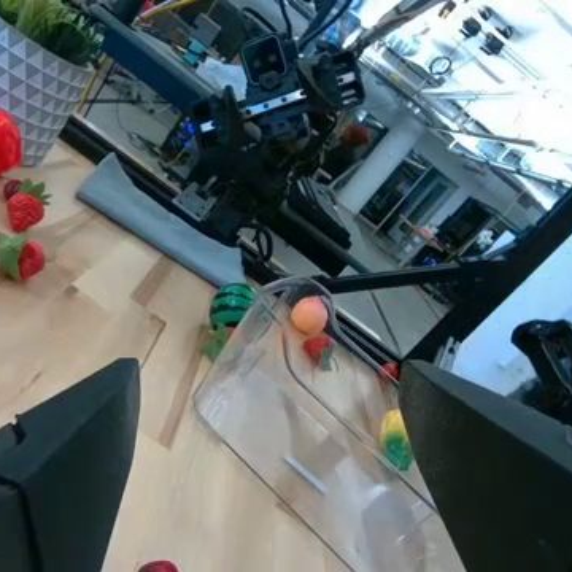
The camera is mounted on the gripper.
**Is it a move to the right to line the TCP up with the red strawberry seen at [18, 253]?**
no

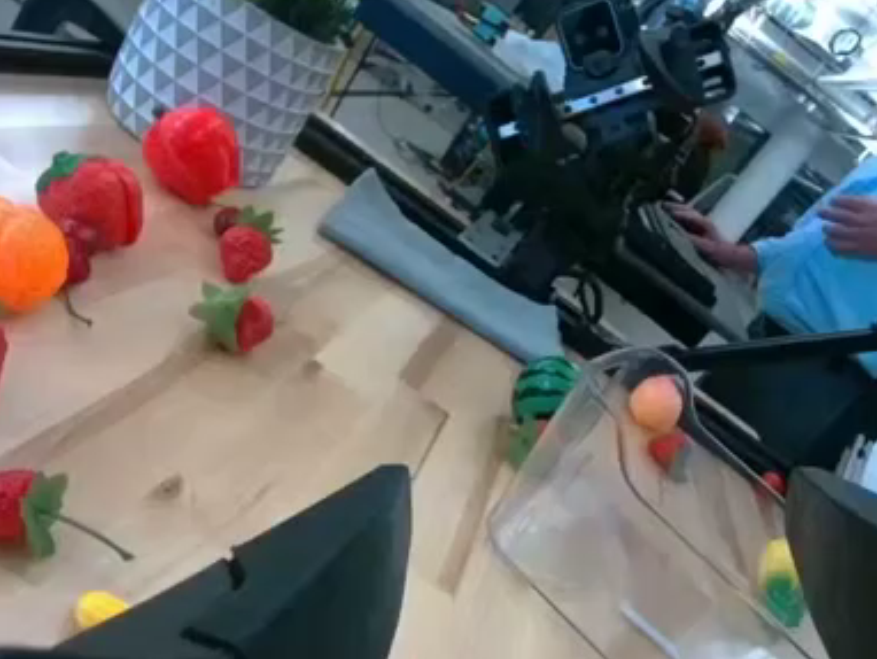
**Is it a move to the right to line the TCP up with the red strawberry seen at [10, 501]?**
no

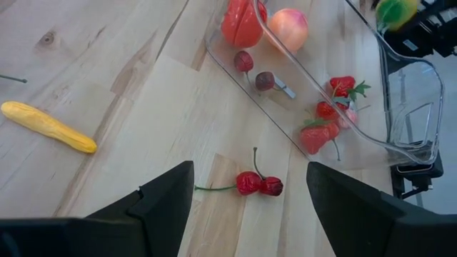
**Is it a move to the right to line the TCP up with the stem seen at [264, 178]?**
yes

